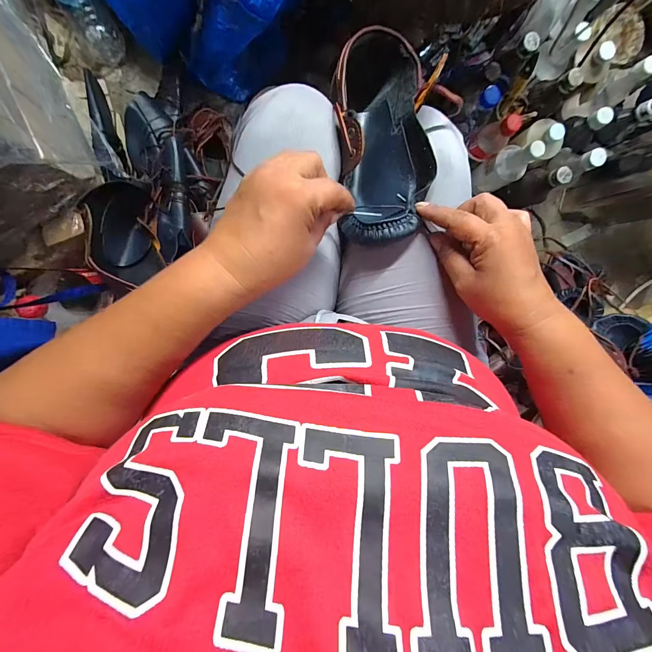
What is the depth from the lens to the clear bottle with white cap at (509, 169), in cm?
64.5
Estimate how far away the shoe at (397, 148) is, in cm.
30.5
